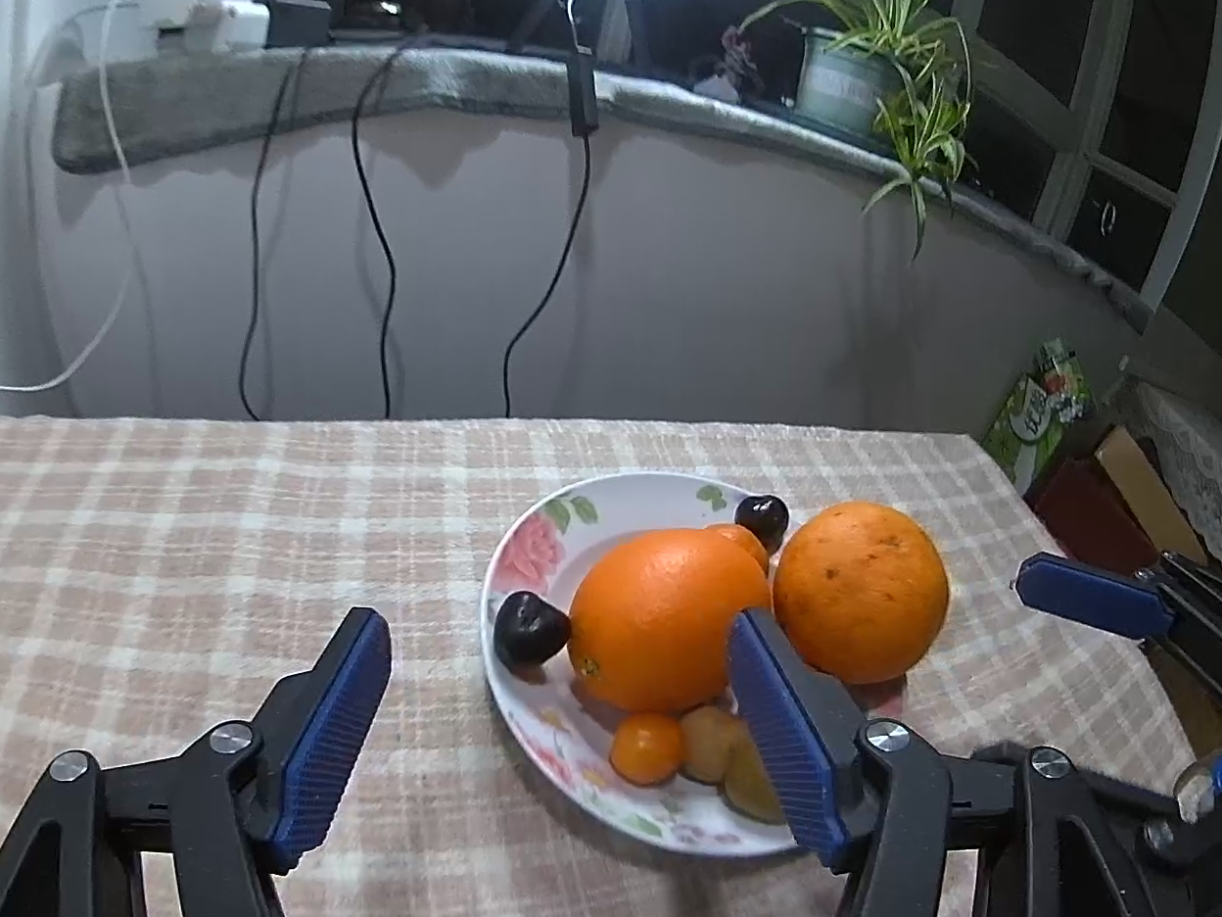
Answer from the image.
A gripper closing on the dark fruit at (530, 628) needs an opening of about 23 mm.
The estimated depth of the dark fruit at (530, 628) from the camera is 188 mm.
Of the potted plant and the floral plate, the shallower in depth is the floral plate.
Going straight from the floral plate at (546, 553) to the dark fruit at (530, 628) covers 58 mm.
